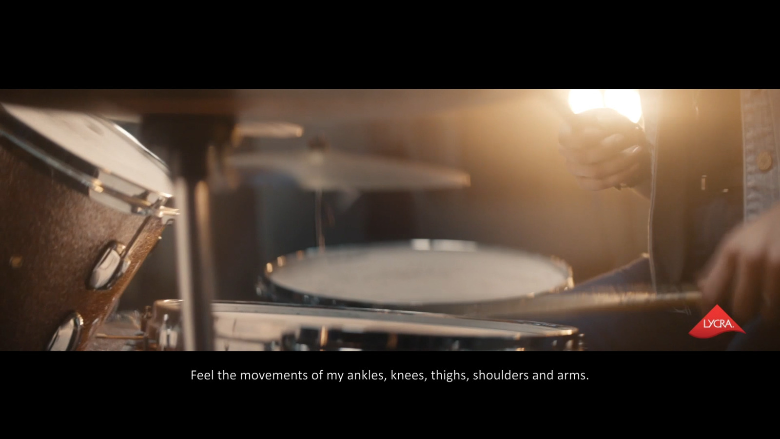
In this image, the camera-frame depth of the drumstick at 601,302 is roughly 576 mm.
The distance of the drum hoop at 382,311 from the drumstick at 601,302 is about 206 mm.
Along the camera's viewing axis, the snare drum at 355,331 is 532 mm out.
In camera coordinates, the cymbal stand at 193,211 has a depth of 552 mm.
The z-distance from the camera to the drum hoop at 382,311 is 543 mm.
